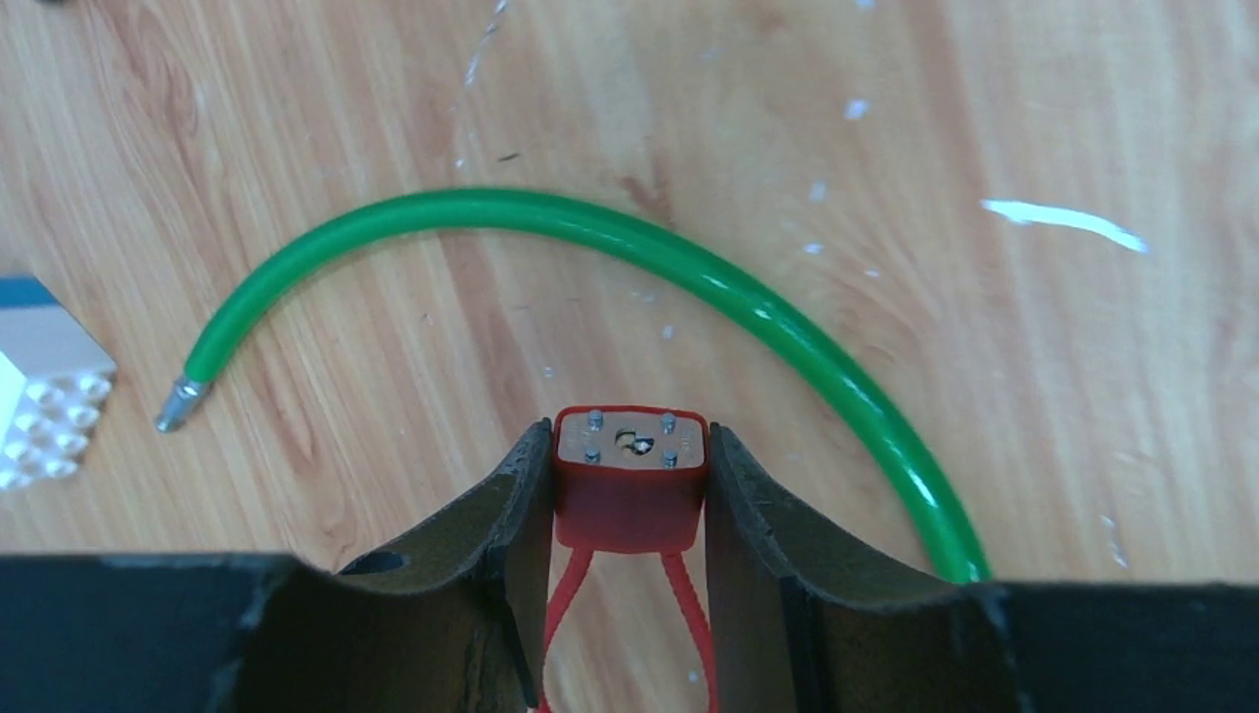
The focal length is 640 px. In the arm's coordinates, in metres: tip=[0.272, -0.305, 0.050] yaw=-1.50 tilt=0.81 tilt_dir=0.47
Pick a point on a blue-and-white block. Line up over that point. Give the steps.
Blue-and-white block: at (58, 370)
Where the gripper would land: (634, 437)
Gap right in the image ~ -0.243 m
Gap up in the image ~ -0.004 m
Image right, in the arm's axes = (cos(yaw), sin(yaw)) = (cos(-1.50), sin(-1.50)) = (0.071, -0.997)
Image up, in the arm's axes = (-sin(yaw), cos(yaw)) = (0.997, 0.071)
Move = gap right * image right + gap up * image up = -0.243 * (0.071, -0.997) + (-0.004) * (0.997, 0.071) = (-0.021, 0.242) m
Target = tip + move = (0.272, -0.305) + (-0.021, 0.242) = (0.251, -0.063) m
Length of the move = sqrt((-0.021)**2 + 0.242**2) = 0.243 m
Lined up before the move (within 0.02 m)? 0.243 >= 0.02, so no
